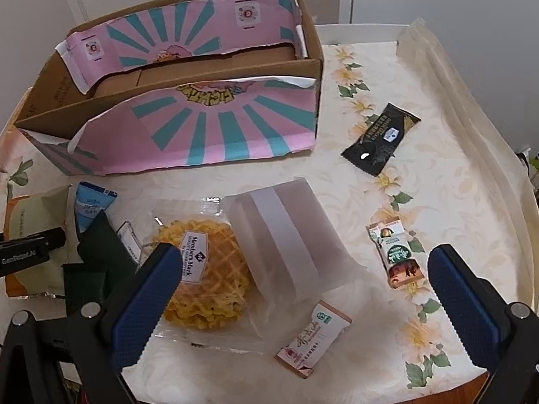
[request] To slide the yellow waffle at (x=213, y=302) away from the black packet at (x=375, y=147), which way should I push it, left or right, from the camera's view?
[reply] left
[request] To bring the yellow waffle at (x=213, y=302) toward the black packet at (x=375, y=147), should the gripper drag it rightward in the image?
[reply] yes
